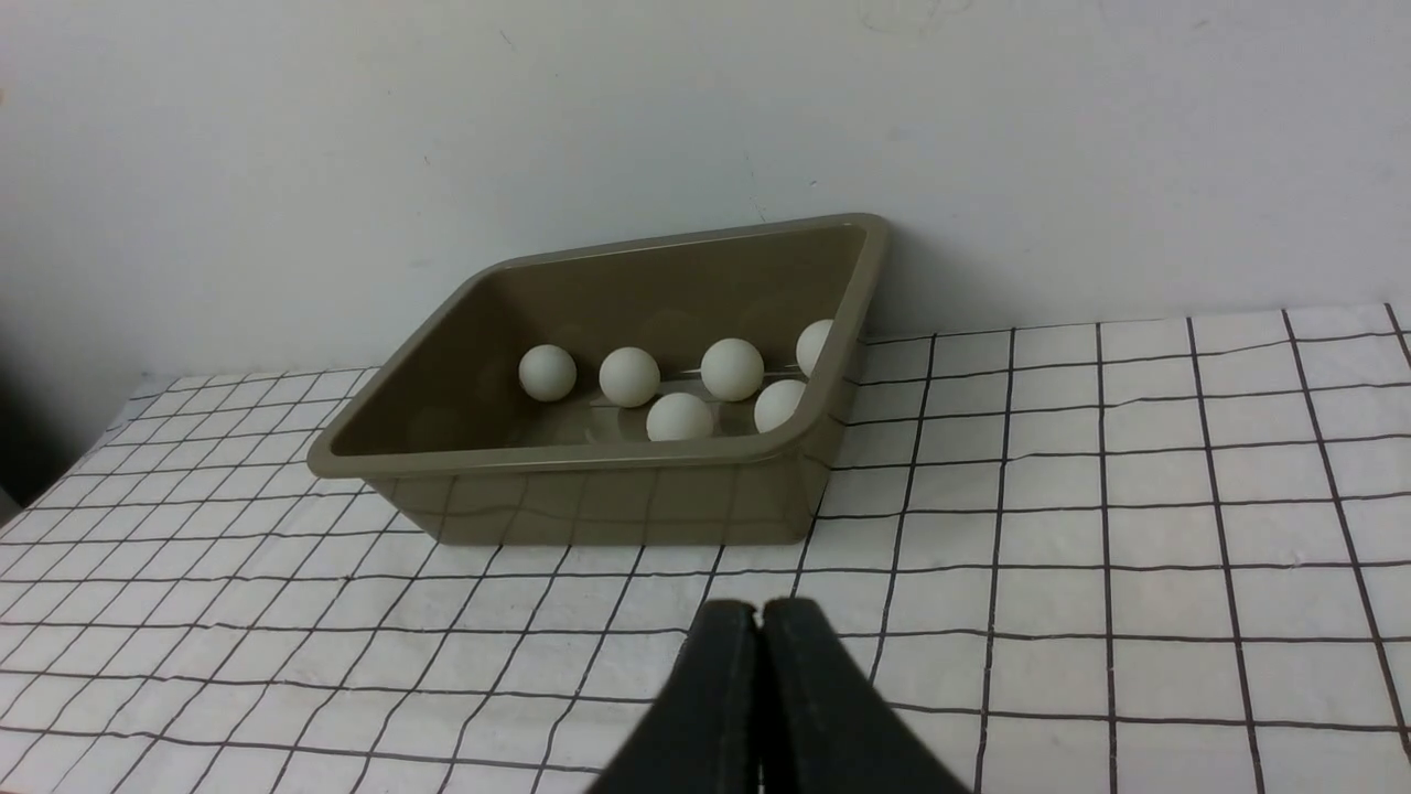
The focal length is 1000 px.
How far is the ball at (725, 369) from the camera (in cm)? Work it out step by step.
Actual size ~ 3.9 cm
Edge pixels: (700, 369), (763, 369)
Apparent size = 763 - 700 = 63 px
Depth = focal length * actual size / apparent size = 1000 * 3.9 / 63 = 61.9 cm
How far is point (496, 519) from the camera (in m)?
0.564
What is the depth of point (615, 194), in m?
0.651
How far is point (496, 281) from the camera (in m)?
0.685
